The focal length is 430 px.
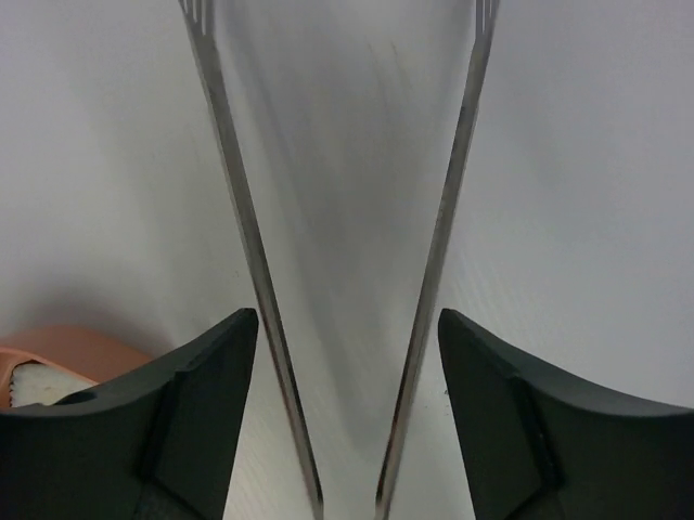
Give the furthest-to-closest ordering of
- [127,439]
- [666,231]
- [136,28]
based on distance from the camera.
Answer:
[666,231] > [136,28] > [127,439]

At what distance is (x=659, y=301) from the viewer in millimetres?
205

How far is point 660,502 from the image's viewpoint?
5.0 cm

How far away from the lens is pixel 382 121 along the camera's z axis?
0.617 ft

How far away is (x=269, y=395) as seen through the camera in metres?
0.20

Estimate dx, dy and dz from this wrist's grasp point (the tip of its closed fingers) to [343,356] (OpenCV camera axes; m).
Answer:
(-0.002, 0.024, 0.052)

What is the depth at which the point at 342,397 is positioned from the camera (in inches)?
8.00

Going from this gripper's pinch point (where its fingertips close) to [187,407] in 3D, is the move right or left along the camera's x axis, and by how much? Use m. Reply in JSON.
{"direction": "left", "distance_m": 0.033}

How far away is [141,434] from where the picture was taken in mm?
70

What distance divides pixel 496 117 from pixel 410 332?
0.346 ft

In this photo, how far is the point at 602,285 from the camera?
0.20 metres

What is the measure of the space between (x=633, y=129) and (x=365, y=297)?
0.15 m

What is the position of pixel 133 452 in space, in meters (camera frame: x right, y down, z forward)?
(-0.035, 0.030, 0.068)

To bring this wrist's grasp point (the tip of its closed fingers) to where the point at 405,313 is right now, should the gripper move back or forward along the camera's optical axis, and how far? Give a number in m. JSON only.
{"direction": "forward", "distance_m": 0.050}

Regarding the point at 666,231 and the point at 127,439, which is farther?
the point at 666,231

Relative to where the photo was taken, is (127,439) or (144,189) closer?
(127,439)

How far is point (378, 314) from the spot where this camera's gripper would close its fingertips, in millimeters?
52

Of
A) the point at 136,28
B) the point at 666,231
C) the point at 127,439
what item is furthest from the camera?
the point at 666,231

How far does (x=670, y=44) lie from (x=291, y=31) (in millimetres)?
170

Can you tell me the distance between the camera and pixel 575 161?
194 mm

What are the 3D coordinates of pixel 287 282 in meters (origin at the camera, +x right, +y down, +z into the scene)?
(-0.029, 0.008, 0.195)

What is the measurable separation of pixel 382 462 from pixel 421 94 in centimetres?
17.5

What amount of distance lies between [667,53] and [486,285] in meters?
0.13

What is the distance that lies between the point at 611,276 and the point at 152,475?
207 millimetres

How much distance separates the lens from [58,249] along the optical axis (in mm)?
188

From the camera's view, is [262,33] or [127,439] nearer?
[127,439]

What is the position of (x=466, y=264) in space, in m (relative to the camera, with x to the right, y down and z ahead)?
(0.054, 0.000, 0.198)
